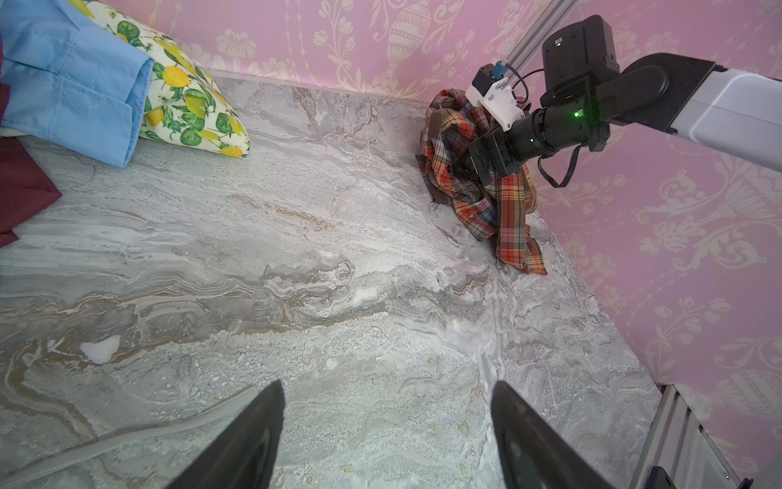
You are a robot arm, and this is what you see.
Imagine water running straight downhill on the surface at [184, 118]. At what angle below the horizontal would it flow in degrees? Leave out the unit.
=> 66
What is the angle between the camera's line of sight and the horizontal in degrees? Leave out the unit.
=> 48
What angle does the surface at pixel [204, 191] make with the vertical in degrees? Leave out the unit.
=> 90
